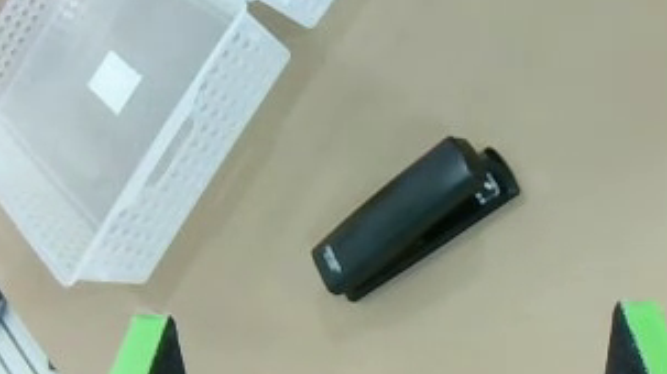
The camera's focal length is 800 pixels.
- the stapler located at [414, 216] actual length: 0.121 m.
